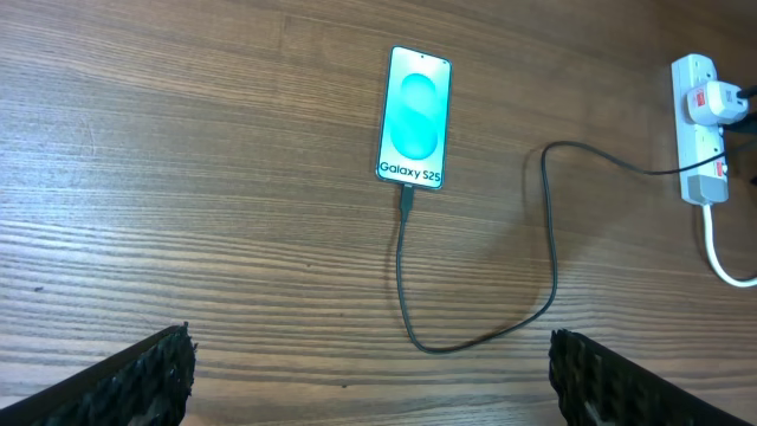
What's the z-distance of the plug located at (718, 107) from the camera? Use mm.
472 mm
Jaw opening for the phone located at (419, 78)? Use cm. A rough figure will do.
7 cm
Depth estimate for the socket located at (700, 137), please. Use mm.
499 mm
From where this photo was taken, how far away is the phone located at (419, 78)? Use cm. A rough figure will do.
40 cm
